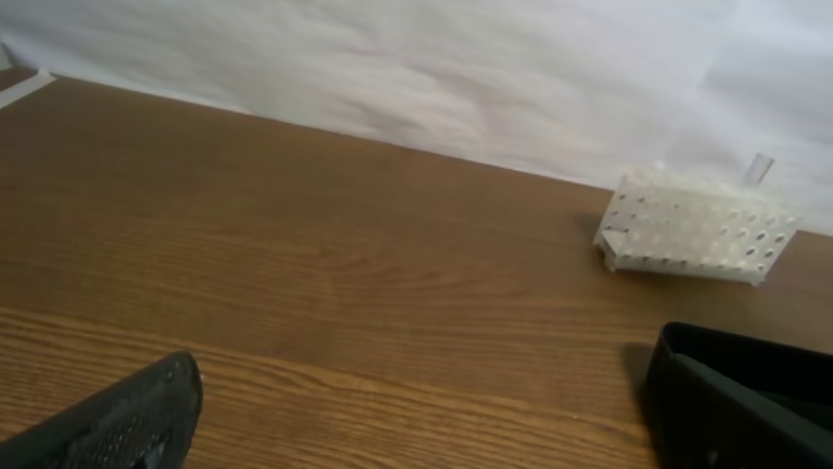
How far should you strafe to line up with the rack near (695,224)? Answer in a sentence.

The lateral offset of the rack near (695,224) from the gripper fingertips is 24.0 cm right.

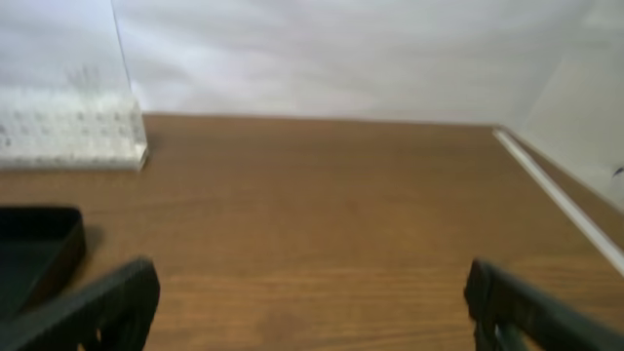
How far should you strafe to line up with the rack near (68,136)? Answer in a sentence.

The lateral offset of the rack near (68,136) from the gripper fingertips is 31.7 cm left.

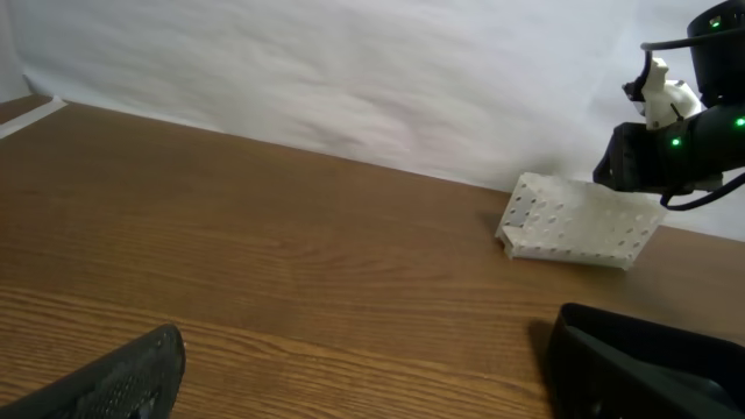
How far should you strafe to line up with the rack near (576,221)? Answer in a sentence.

The lateral offset of the rack near (576,221) from the gripper fingertips is 23.4 cm right.

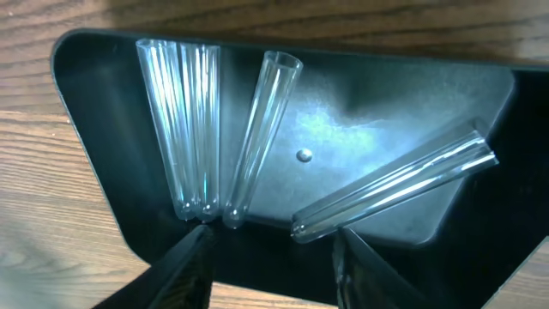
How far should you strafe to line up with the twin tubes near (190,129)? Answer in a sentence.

The lateral offset of the twin tubes near (190,129) from the gripper fingertips is 4.6 cm left.

